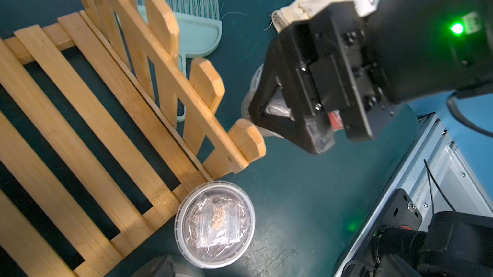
How much left-right adjustment before the fingers are lined up with the brush at pixel column 199, row 33? No need to be exact.
Answer:
left 10 centimetres
i need the depth for the brush at pixel column 199, row 33
No need to be exact.
Answer:
about 28 centimetres
Vertical offset of the brush at pixel column 199, row 33 w.r.t. gripper axis, tool frame. No need to be exact.
Answer:
up 7 centimetres
